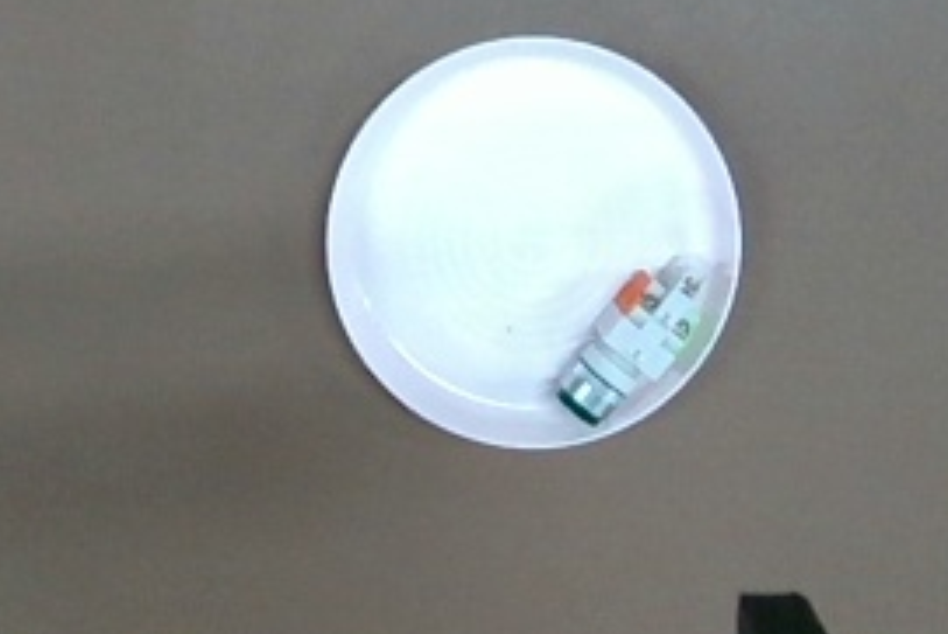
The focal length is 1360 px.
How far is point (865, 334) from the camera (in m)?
0.617
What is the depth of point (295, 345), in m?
0.623
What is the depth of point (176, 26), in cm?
61.7
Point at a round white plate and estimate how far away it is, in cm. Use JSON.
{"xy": [533, 169], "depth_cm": 61.5}
